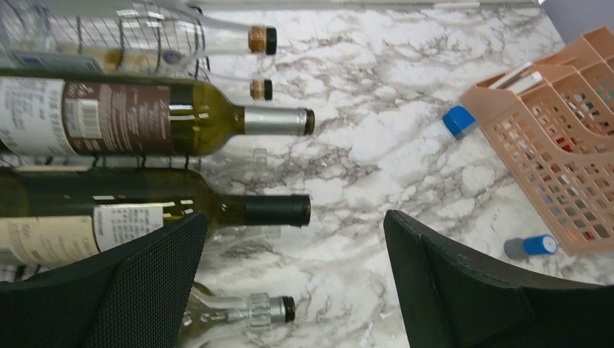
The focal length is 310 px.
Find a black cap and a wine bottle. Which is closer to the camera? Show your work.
Black cap: pixel (271, 32), depth ≈ 31.4 cm
Wine bottle: pixel (77, 114), depth ≈ 24.3 cm
Comparison: 24.3 < 31.4
Closer to the camera: wine bottle
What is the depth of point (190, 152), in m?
0.29
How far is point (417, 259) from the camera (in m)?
0.11
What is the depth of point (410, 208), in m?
0.47
